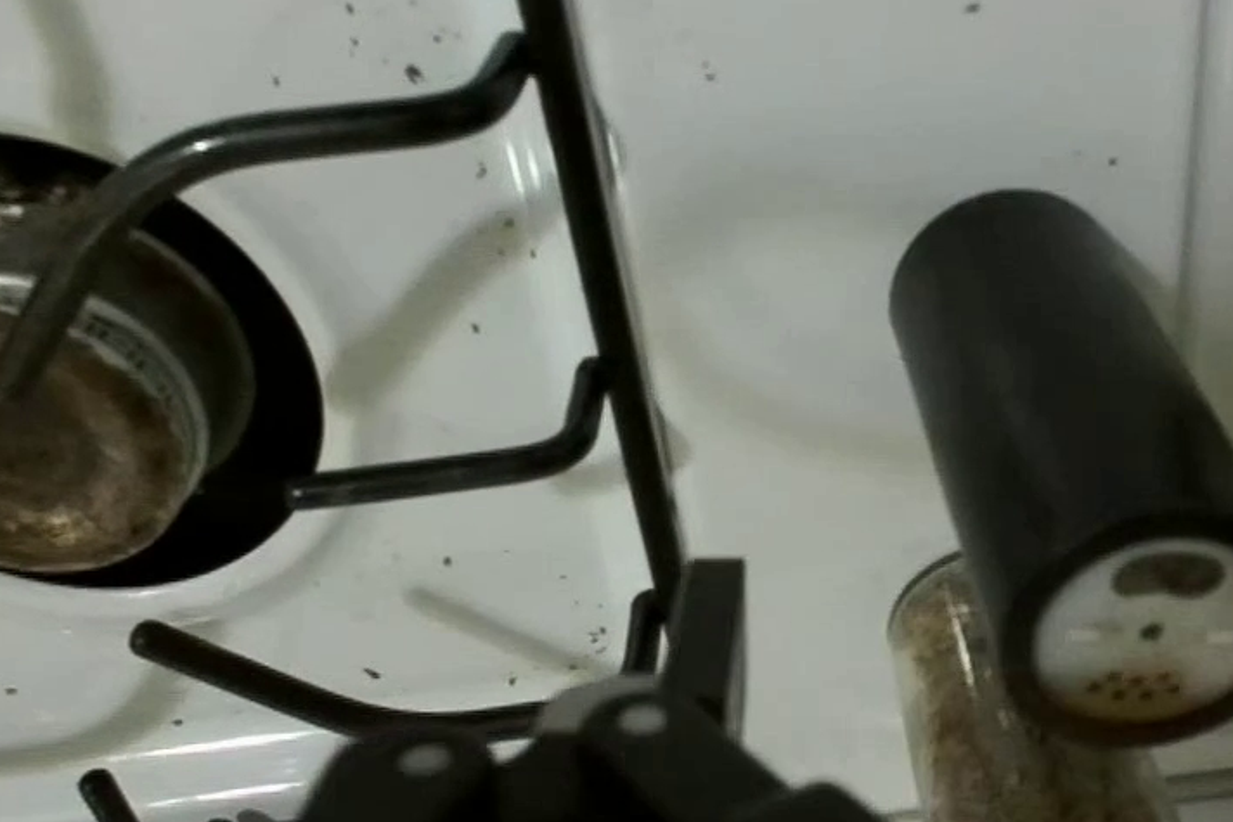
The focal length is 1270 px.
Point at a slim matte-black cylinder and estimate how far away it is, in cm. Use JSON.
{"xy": [1088, 461], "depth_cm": 16.3}
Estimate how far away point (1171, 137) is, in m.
0.212
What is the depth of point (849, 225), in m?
0.218
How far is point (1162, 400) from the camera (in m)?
0.172
